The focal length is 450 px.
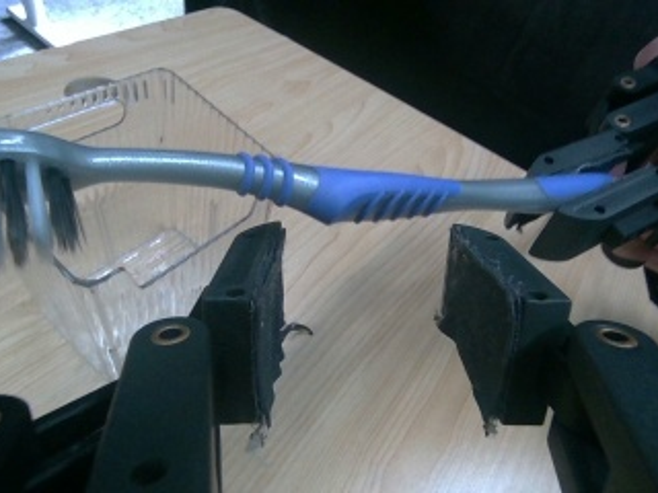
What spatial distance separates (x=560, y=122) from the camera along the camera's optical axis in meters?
1.138

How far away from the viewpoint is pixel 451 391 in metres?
0.279

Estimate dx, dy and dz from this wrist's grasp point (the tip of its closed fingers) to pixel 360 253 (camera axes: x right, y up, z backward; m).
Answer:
(0.016, 0.002, -0.227)

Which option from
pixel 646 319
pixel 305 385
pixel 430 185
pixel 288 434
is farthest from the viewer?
pixel 646 319

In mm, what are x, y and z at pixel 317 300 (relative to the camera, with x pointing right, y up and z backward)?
(-8, -37, -303)

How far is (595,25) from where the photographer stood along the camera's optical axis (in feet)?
3.300

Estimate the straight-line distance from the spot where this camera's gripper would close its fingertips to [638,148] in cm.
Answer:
11.8

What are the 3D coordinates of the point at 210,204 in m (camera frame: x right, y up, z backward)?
(-0.072, 0.026, -0.272)

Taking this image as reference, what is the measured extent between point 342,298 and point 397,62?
117.7 centimetres

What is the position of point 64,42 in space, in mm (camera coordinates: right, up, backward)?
(-910, 705, -1517)

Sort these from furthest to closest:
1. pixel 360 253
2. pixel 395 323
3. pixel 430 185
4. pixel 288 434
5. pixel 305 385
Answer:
pixel 360 253, pixel 395 323, pixel 305 385, pixel 288 434, pixel 430 185

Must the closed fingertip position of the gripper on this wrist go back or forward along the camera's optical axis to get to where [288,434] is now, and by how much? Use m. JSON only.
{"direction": "forward", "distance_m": 0.126}

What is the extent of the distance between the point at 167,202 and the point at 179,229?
0.87 inches

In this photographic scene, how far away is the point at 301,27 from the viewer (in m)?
1.472

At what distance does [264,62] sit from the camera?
1.656 ft

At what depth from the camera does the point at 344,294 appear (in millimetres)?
311

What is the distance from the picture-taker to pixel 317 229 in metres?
0.348

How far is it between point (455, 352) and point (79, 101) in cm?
26.3

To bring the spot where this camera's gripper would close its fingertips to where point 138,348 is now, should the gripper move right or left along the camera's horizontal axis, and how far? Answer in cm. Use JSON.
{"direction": "left", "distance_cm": 3.7}

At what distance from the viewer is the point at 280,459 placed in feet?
0.756

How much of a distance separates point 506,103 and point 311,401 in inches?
45.33

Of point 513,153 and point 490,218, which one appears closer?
point 490,218

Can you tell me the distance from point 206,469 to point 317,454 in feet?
0.681

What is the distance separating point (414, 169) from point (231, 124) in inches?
9.55

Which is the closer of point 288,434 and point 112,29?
point 288,434

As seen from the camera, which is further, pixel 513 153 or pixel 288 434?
pixel 513 153

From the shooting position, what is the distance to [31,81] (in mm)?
395
